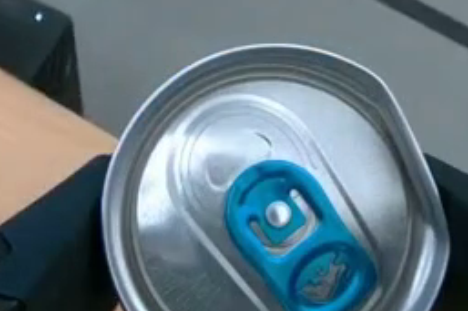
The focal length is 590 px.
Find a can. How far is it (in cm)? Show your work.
Location: (275, 224)
Edges: (114, 277), (428, 172)
Size in pixels = √((428 - 114)² + (277 - 172)²) = 331 px
Actual size ≈ 5.1 cm
Depth = focal length · actual size / size in pixels = 590 · 5.1 / 331 = 9.1 cm
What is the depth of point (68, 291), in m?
0.073
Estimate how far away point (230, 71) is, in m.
0.095
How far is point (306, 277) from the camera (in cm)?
8.7
